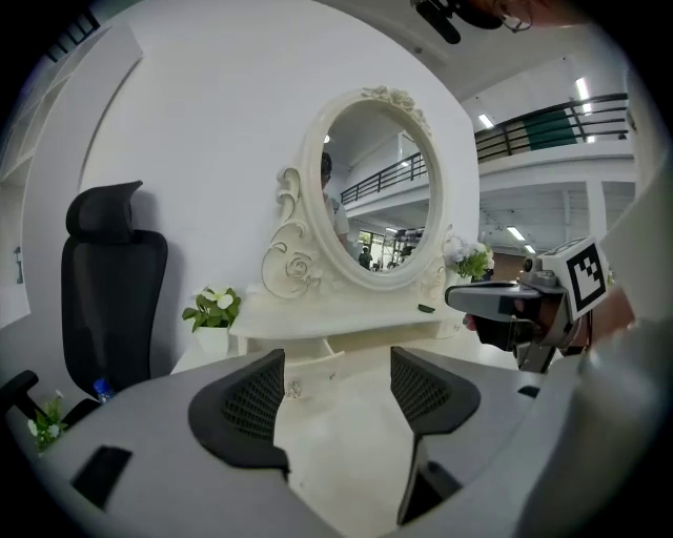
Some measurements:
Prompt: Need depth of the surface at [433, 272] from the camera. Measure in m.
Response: Estimated at 0.546 m.

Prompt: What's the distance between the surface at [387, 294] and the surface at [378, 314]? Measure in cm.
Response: They're about 9.6 cm apart.

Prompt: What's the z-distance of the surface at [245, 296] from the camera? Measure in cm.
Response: 34.4 cm or so.

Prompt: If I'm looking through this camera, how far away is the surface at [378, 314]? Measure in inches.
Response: The surface at [378, 314] sits about 16.1 in away.

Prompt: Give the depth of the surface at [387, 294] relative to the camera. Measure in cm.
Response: It's 47.9 cm away.

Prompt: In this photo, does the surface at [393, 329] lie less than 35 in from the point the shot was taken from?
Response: yep

